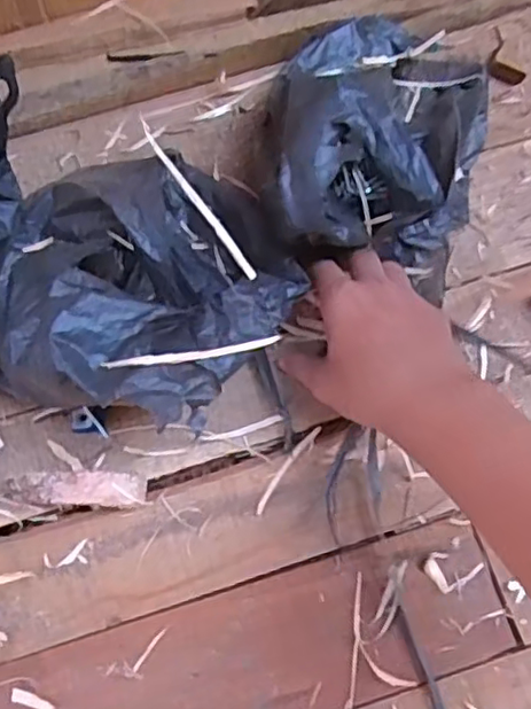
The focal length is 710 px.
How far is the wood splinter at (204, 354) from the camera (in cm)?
40.0
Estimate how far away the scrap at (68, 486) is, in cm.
44.7
